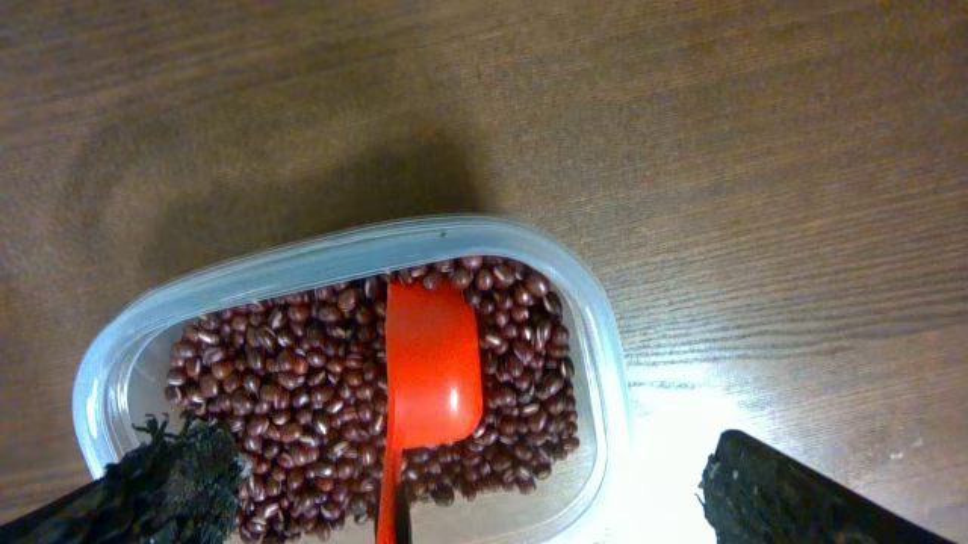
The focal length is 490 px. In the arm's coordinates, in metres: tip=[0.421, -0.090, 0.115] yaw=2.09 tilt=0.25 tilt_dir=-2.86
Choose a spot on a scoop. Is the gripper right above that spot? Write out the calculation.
Scoop: pixel (434, 398)
Going straight down, the gripper lands at: (468, 346)
Gap right in the picture ~ -0.010 m
Gap up in the picture ~ -0.014 m
Picture right, in the arm's axes = (cos(yaw), sin(yaw)) = (cos(2.09), sin(2.09)) = (-0.496, 0.868)
Picture up, in the arm's axes = (-sin(yaw), cos(yaw)) = (-0.868, -0.496)
Move = gap right * picture right + gap up * picture up = -0.010 * (-0.496, 0.868) + (-0.014) * (-0.868, -0.496) = (0.017, -0.002) m
New position = tip + move = (0.421, -0.090) + (0.017, -0.002) = (0.438, -0.092) m
Distance to move = sqrt(0.017**2 + (-0.002)**2) = 0.017 m
Lined up (within 0.02 m)? 0.017 < 0.02, so yes
